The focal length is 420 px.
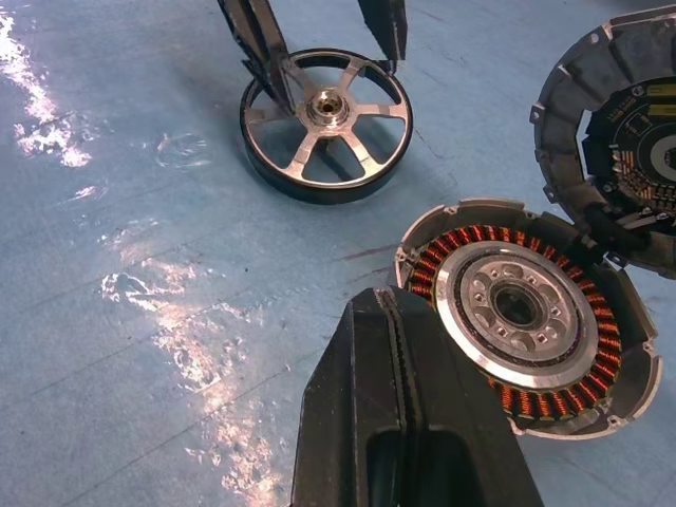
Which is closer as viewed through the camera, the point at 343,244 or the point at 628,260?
the point at 628,260

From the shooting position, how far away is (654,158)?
0.131 metres

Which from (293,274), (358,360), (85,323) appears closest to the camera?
(358,360)

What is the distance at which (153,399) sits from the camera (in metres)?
0.138

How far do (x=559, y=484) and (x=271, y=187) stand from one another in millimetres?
167

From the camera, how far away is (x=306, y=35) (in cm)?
28.0

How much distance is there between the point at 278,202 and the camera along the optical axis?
0.197m

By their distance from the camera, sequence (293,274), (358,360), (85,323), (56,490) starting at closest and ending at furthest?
(358,360), (56,490), (85,323), (293,274)

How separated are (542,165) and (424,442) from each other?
136 millimetres

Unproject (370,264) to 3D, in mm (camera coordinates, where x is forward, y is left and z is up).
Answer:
(185, -16, -4)

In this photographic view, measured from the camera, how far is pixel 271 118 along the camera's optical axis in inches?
8.13

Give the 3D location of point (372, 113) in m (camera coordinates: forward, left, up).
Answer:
(0.208, -0.019, 0.071)

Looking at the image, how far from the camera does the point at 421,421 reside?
6.1 cm

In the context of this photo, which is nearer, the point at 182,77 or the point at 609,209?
the point at 609,209

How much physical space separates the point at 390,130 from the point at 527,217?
0.321ft

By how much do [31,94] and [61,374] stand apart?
0.522ft

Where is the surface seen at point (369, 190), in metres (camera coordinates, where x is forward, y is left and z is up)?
(0.203, -0.017, 0.031)

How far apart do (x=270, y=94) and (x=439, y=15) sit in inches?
8.67

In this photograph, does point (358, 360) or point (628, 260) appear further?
point (628, 260)

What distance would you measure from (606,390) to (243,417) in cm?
12.2

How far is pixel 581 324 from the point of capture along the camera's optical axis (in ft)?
0.493

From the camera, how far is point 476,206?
0.173 m

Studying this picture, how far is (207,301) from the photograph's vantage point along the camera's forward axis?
0.531 ft
